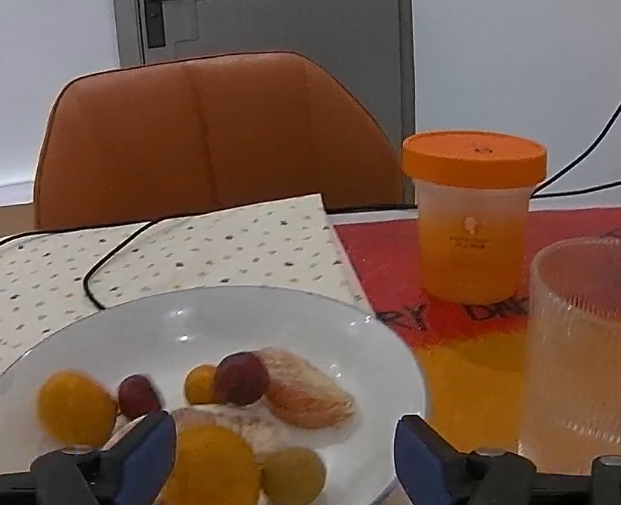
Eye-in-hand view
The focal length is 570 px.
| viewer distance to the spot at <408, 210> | 58.6 cm |
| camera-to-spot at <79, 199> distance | 60.0 cm |
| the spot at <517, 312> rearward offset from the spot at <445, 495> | 28.2 cm |
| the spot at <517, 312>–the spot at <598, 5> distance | 67.8 cm |
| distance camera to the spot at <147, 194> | 66.8 cm |
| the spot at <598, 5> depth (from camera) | 77.8 cm |
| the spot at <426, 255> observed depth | 39.9 cm |
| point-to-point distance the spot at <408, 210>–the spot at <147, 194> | 30.5 cm |
